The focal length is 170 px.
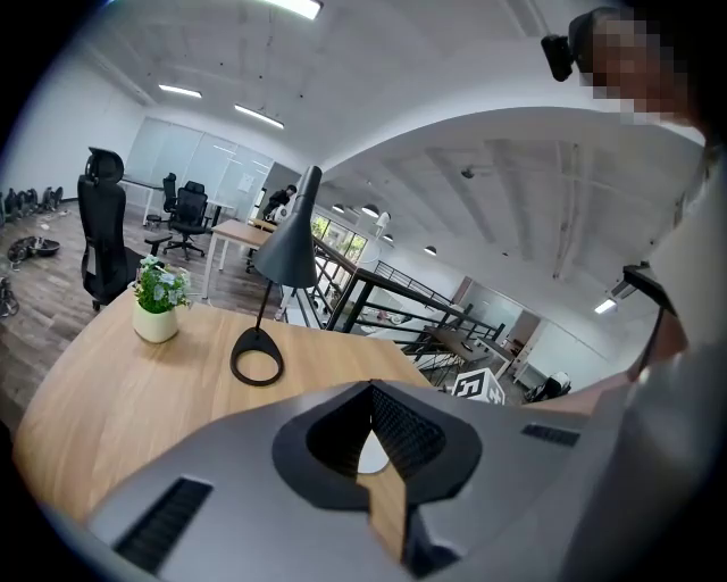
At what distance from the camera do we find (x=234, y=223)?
1.803 m

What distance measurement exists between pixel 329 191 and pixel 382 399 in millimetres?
7016

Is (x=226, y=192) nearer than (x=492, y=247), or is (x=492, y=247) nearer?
(x=226, y=192)

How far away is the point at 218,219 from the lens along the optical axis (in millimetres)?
3488

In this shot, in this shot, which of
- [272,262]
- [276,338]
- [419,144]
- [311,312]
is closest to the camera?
[272,262]

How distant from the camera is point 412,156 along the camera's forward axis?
9.195 feet

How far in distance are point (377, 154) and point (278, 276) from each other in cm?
193.0

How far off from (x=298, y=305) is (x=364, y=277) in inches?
48.40

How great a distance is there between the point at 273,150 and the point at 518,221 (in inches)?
237.11

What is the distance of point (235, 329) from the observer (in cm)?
46.0

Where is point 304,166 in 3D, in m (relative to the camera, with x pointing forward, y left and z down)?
(3.941, 1.657, -3.478)

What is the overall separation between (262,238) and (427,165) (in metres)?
3.257

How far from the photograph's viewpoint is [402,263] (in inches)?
278.85

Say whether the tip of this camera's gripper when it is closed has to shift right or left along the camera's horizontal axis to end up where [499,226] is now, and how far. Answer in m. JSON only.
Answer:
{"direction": "right", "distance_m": 3.208}

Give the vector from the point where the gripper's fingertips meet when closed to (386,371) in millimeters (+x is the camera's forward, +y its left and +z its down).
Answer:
(549, -79, 265)

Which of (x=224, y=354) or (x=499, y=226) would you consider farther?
(x=499, y=226)

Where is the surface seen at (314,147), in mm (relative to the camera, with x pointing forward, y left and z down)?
(3685, 1377, -3922)

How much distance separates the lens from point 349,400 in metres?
0.078

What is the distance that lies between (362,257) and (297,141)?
4409mm

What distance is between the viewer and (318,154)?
151.83 inches

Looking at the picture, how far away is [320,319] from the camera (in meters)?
1.460

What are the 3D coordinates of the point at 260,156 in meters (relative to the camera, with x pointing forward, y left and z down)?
(3.327, 2.710, -3.546)

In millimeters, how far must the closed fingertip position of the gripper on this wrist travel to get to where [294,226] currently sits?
318

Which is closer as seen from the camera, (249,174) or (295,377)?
(295,377)

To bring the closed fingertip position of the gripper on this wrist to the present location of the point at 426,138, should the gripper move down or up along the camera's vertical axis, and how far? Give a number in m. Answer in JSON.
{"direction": "up", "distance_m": 1.213}

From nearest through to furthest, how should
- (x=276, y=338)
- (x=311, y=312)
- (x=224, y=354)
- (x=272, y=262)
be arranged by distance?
(x=272, y=262)
(x=224, y=354)
(x=276, y=338)
(x=311, y=312)

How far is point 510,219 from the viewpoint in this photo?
285.1 cm
